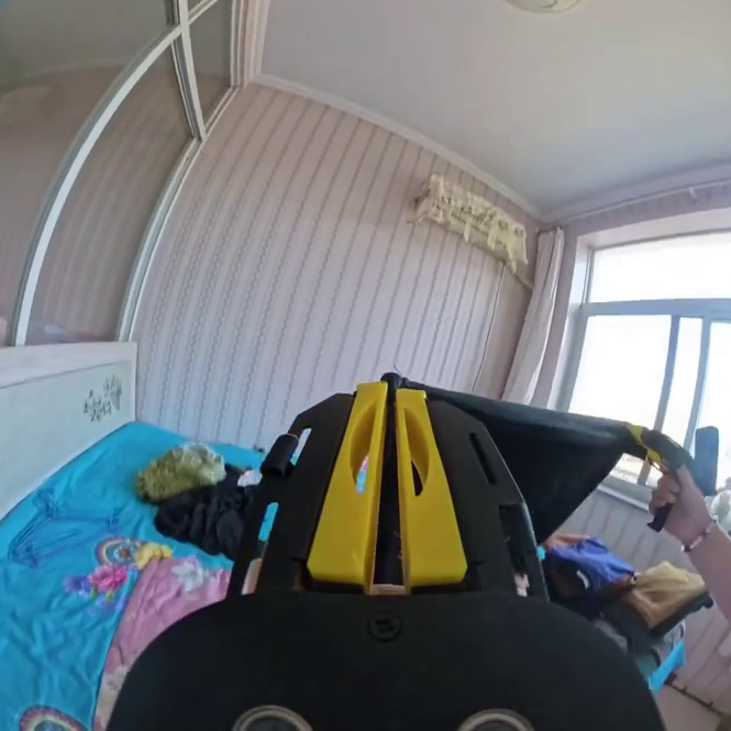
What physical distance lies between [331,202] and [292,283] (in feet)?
2.434

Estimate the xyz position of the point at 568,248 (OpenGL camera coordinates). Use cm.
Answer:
(209.0, 126.1, -266.7)

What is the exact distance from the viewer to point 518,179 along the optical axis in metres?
2.676

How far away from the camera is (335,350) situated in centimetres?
244.8

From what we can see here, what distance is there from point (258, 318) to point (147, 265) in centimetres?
92.8

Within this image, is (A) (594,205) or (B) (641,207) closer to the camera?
(B) (641,207)

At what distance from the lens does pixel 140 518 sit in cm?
101.2

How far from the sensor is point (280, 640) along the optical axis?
0.135ft

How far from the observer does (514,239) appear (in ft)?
8.552

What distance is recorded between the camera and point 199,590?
762 millimetres

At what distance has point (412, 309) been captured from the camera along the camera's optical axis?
262.2 cm

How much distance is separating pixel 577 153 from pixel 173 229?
11.090 feet

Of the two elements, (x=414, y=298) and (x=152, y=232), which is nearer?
(x=152, y=232)

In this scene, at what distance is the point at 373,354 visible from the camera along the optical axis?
254.4cm

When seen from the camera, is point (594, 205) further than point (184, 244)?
Yes

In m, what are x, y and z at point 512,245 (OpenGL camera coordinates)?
(1.370, 1.160, -2.605)

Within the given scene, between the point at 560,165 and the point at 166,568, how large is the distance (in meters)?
3.873

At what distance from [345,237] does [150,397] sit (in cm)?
195.3

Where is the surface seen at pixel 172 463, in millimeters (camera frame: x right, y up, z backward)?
(-1028, -492, -1408)

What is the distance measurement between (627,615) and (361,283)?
2582 mm

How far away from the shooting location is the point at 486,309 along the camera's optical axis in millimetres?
2861
